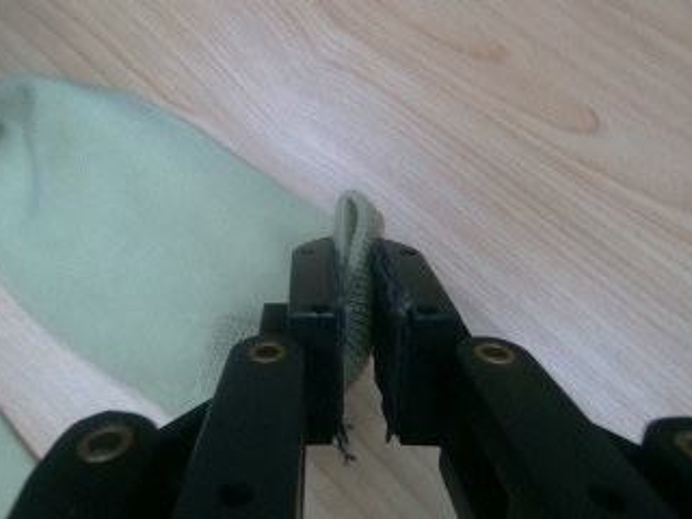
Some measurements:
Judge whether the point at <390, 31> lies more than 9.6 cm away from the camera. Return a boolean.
True
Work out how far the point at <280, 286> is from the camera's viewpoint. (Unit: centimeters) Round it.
14 cm, roughly.
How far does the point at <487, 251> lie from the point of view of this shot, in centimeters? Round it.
I'd estimate 16 cm.
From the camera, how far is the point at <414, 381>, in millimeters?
The point at <414, 381> sits about 79 mm away.
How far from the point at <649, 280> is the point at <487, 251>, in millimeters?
Approximately 53 mm.
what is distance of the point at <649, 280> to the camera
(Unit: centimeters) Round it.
About 16 cm.
